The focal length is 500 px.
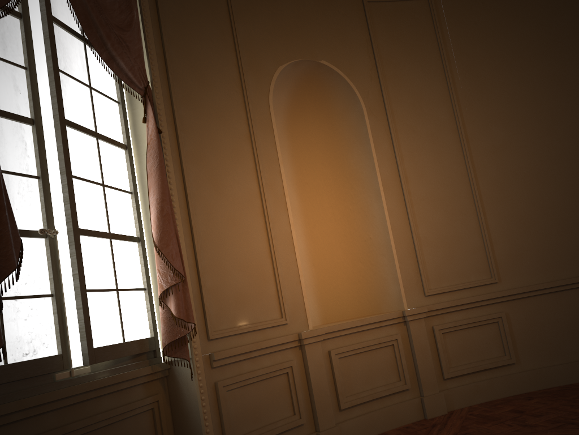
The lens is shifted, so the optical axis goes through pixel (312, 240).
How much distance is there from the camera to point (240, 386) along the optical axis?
10.8 ft

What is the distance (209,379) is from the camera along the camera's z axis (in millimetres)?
3117

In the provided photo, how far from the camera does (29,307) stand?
2456 mm

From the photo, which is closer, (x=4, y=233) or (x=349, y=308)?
(x=4, y=233)

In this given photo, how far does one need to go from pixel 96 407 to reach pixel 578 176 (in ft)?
14.1

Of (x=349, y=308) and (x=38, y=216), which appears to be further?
(x=349, y=308)

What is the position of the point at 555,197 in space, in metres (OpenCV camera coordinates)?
(2.21, -0.39, 4.56)

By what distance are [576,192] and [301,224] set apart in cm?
250

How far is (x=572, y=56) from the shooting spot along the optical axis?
465 cm

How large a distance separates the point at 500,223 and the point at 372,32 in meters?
2.11

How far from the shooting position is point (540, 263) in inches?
177

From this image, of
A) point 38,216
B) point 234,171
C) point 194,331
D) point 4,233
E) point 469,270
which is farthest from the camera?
point 469,270

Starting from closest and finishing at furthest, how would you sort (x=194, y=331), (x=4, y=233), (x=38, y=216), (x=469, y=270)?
1. (x=4, y=233)
2. (x=38, y=216)
3. (x=194, y=331)
4. (x=469, y=270)

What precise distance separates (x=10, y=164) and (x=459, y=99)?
3.74m

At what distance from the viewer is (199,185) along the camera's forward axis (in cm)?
341

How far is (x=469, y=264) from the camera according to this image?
447 centimetres

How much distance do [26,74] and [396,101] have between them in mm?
3004

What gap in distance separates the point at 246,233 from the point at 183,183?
585 mm

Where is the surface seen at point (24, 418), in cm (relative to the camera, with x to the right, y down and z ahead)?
(-133, 82, 231)

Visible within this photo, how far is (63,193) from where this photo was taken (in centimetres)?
266

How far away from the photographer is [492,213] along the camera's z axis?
456 centimetres

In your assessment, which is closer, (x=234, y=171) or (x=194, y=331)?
(x=194, y=331)

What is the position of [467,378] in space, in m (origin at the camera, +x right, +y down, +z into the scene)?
(1.33, 1.18, 4.30)
